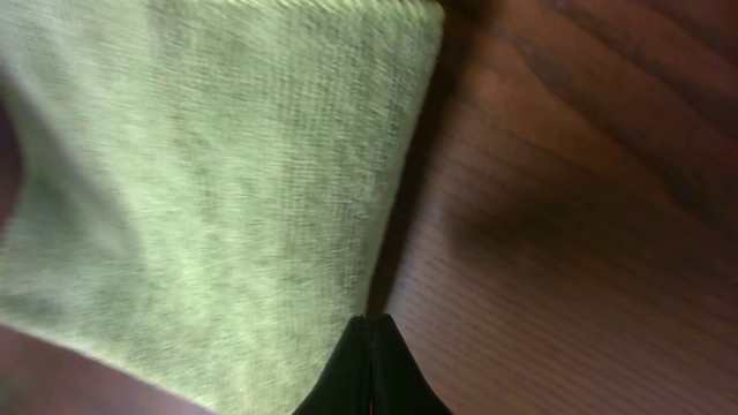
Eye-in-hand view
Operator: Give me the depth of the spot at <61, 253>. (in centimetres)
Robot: 15.7 centimetres
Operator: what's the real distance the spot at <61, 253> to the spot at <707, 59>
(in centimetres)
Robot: 23.3 centimetres
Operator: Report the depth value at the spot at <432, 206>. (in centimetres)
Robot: 12.3 centimetres
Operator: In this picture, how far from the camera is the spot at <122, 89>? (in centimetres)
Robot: 13.2 centimetres
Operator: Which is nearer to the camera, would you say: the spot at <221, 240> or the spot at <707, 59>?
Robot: The spot at <707, 59>
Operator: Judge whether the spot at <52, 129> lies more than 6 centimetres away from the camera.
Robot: Yes
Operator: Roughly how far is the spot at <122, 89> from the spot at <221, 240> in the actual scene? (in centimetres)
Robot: 6.4 centimetres
